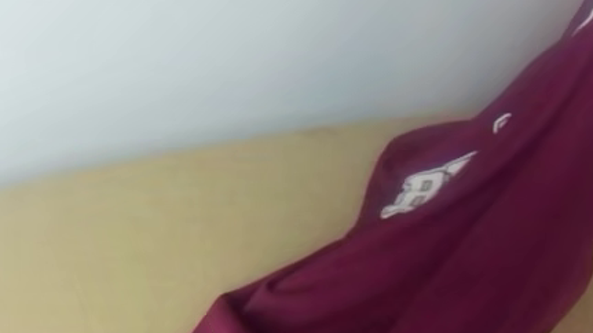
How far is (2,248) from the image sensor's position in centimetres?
33.5

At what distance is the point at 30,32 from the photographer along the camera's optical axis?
1.500 feet

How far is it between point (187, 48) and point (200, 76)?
0.040 meters

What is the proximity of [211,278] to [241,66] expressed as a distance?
339 millimetres

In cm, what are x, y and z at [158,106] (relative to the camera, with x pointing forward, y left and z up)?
(57.2, 16.7, 7.7)

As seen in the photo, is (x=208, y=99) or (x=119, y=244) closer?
(x=119, y=244)

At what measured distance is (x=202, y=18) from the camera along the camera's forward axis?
545 mm

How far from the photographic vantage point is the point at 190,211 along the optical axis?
400mm

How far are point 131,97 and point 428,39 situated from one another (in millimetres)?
454

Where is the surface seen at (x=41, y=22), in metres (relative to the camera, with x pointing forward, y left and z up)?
(0.458, 0.268, 0.172)

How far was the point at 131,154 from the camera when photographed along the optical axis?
0.584 metres

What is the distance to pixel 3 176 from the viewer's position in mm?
511

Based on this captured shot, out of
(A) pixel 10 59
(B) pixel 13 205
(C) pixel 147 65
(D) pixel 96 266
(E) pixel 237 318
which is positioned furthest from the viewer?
(C) pixel 147 65

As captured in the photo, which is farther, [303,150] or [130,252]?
[303,150]

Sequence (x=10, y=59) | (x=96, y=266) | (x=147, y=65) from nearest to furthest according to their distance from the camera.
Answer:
(x=96, y=266) < (x=10, y=59) < (x=147, y=65)

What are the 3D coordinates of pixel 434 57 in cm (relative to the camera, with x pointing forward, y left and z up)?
(73.4, -22.6, 17.9)

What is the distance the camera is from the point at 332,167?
48.6 centimetres

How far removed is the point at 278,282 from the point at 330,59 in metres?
0.411

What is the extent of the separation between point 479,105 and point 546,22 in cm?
24.8

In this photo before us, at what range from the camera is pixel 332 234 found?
390 mm

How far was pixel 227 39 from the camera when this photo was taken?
57.3cm

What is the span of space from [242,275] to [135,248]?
9.0cm

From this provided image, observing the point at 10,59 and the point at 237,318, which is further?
the point at 10,59
